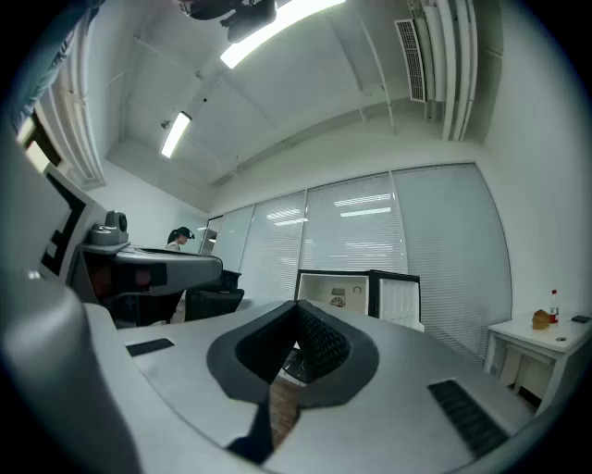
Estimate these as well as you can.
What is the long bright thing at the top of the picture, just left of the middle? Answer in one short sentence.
It is a long ceiling light that is switched on.

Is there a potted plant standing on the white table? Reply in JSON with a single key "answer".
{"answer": "no"}

Looking at this photo, is the point at (x=337, y=183) farther from the camera than the point at (x=213, y=254)?
No

I need to know: is the fridge at pixel (x=356, y=291) nearer the camera than the point at (x=339, y=203) is?
Yes

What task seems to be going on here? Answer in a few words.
Possibly a robot working with an open fridge

